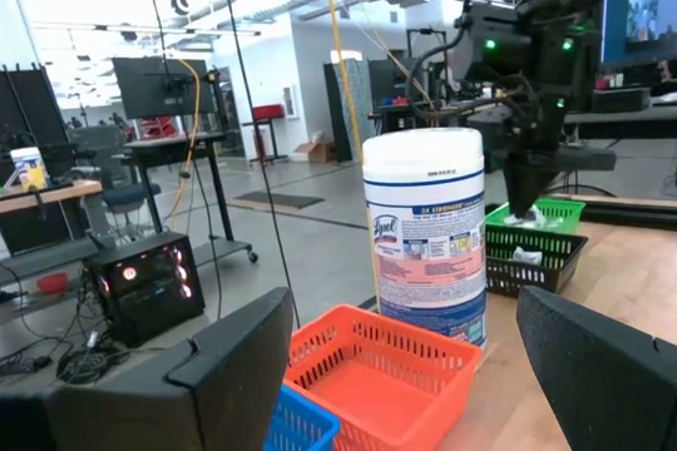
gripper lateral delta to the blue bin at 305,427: Left 0.051 metres.
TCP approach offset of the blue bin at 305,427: 0.114 metres.
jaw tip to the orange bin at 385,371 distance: 0.289 metres.
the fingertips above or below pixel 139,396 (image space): Above.
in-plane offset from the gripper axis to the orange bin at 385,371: Right 0.007 metres, then down 0.196 metres.
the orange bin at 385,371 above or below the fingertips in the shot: Below.
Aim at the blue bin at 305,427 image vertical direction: Down.
